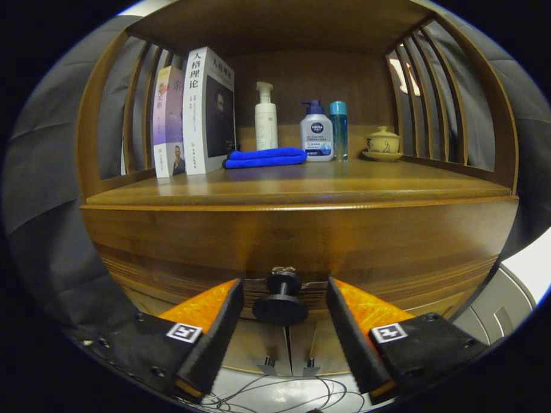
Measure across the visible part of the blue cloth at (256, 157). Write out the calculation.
Actual size ≈ 13.1 cm
Edge pixels: (226, 160), (306, 154)
Size in pixels = √((306 − 226)² + (160 − 154)²) = 80 px
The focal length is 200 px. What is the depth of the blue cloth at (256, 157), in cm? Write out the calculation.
Depth = focal length × actual size ÷ size in pixels = 200 × 13.1 ÷ 80 = 32.8 cm
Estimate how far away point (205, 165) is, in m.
0.274
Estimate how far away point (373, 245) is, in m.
0.140
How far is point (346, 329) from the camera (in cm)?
8.2
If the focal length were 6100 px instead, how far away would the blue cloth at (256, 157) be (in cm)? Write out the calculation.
Depth = focal length × actual size ÷ size in pixels = 6100 × 13.1 ÷ 80 = 998.9 cm
